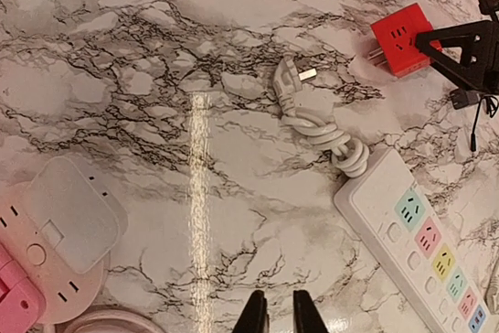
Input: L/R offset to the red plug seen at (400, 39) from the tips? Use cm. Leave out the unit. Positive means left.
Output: -13.3
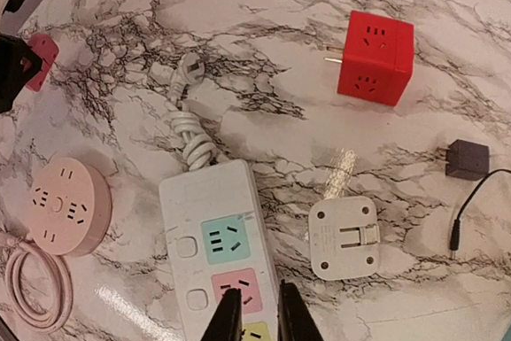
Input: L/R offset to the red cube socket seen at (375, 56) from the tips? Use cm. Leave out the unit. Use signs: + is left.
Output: -9.8
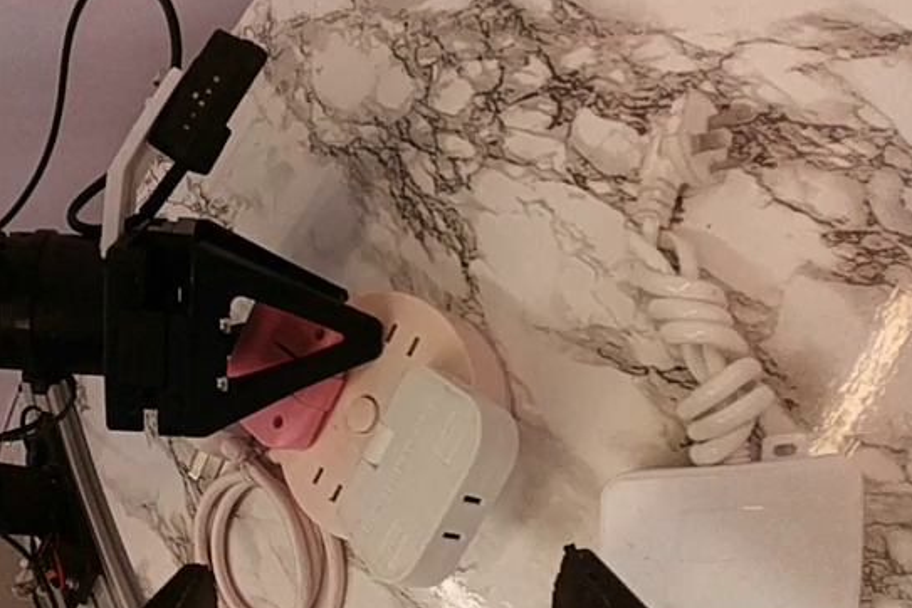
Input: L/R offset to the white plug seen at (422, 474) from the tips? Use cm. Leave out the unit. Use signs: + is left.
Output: -1.4
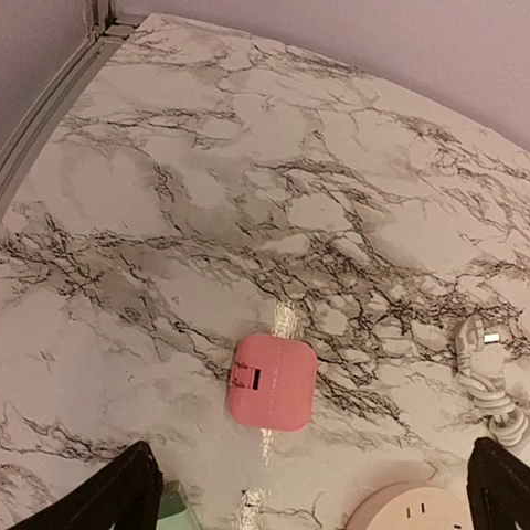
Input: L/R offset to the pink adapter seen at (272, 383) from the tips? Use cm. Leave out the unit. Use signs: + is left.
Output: 2.7
